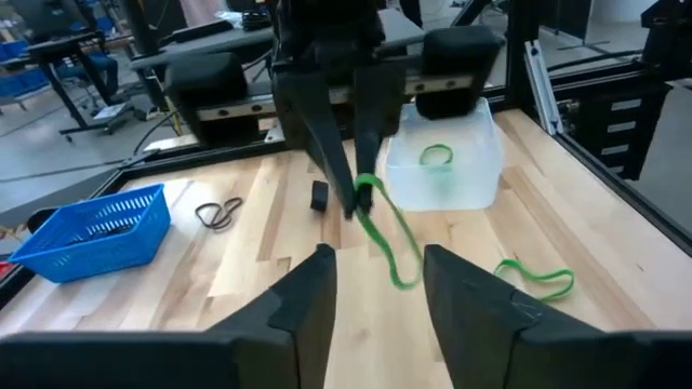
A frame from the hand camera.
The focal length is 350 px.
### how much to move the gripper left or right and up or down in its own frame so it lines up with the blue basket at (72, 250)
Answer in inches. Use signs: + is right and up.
[-12.9, -5.4]

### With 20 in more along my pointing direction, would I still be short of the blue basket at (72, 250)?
No

